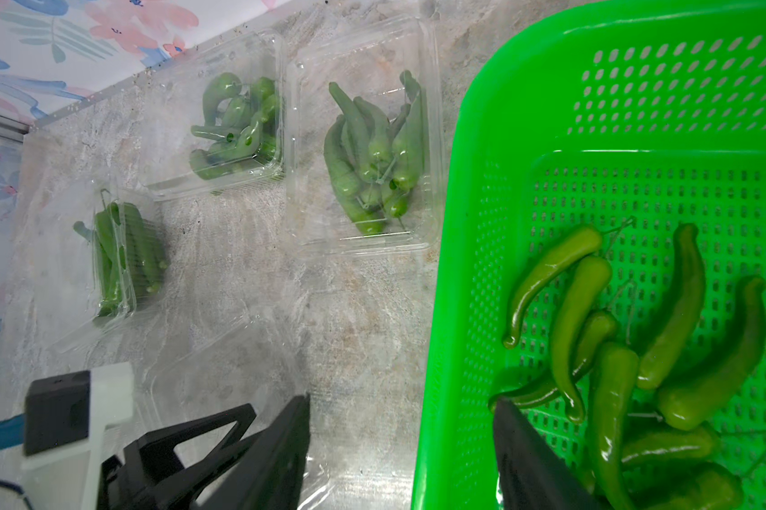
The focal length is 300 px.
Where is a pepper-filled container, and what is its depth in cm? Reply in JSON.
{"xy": [366, 156], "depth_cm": 25.6}
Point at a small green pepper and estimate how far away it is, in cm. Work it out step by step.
Pixel: (583, 241)
Edges: (508, 325), (593, 227)
Apparent span = sqrt((593 - 508)^2 + (325 - 227)^2) = 130 px
True span: about 8.7 cm
Distance = focal length * true span / apparent span = 300 * 8.7 / 130 = 20.1 cm
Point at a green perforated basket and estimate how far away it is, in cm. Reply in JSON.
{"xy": [670, 108], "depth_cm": 19.1}
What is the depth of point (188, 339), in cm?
35.2
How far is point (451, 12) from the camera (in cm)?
30.0
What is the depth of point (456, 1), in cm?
30.0
